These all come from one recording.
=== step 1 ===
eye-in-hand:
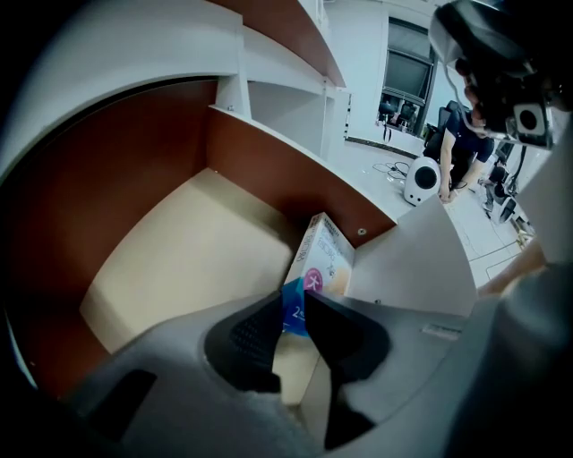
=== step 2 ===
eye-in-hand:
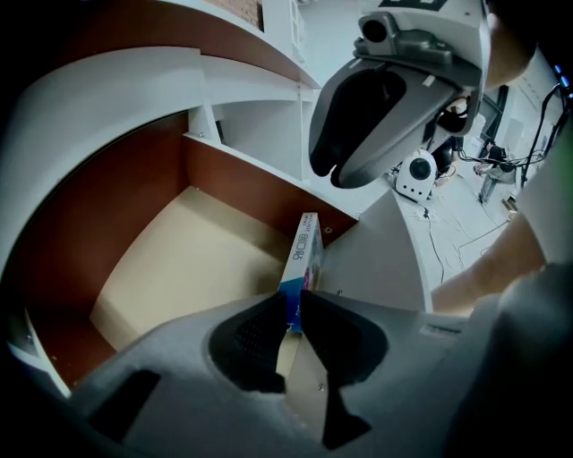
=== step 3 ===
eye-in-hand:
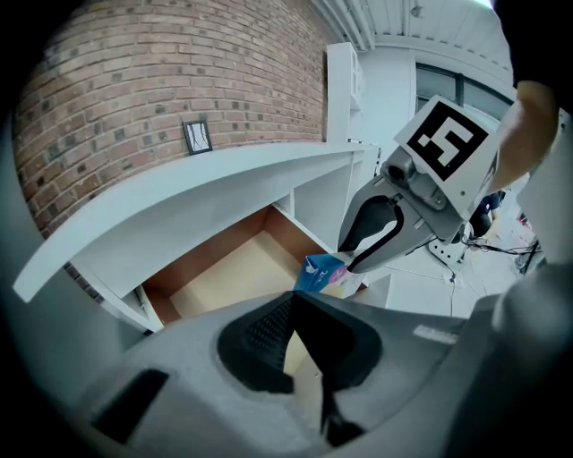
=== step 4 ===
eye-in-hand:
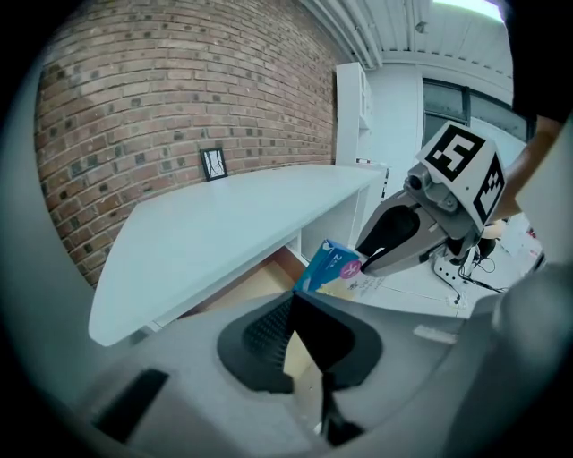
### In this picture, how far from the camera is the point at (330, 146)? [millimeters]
1411 mm

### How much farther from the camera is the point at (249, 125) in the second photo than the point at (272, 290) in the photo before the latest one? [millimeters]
299 mm

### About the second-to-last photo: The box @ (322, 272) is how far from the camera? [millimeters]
132 mm

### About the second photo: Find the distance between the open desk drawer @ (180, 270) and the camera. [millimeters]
144 mm

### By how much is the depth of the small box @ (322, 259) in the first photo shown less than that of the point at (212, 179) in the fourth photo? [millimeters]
433 mm

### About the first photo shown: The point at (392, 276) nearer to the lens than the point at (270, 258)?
Yes

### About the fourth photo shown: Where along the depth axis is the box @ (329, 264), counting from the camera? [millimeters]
141 mm

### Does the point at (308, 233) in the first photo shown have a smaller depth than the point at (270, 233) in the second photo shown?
Yes

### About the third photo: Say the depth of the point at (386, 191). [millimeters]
135 mm

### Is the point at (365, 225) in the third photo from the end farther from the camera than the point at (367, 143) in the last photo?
No

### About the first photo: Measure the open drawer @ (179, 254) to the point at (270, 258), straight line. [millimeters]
107 mm

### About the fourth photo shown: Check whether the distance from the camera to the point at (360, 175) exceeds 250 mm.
Yes

